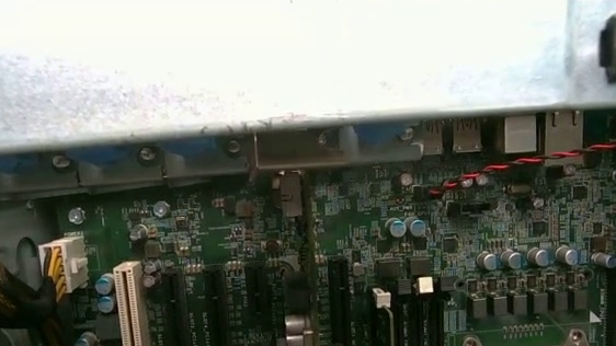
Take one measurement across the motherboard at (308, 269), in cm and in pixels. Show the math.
Physical span ≈ 26.7 cm
Opposite edges: (86, 252), (607, 292)
Span in pixels = √((607 - 86)² + (292 - 252)²) = 523 px
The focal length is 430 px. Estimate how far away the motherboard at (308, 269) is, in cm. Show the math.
Distance = focal length · physical span / span in pixels = 430 · 26.7 / 523 = 22.0 cm
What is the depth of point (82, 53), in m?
0.059
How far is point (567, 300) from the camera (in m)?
0.218
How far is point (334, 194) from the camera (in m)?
0.213
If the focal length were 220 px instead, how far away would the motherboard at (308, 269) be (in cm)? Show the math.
Distance = focal length · physical span / span in pixels = 220 · 26.7 / 523 = 11.2 cm
